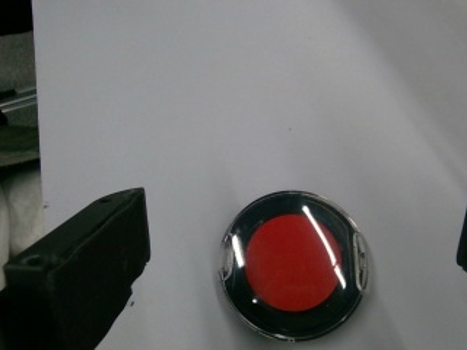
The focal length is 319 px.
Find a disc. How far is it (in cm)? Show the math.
Position in the image: (292, 264)
Edges: (222, 266), (367, 266)
Size in the image = 367 − 222 = 145 px
Physical size ≈ 6.1 cm
Depth = focal length × physical size / size in the image = 319 × 6.1 / 145 = 13.4 cm
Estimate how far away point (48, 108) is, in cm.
19.2
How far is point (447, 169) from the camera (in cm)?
15.6
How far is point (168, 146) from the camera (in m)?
0.173
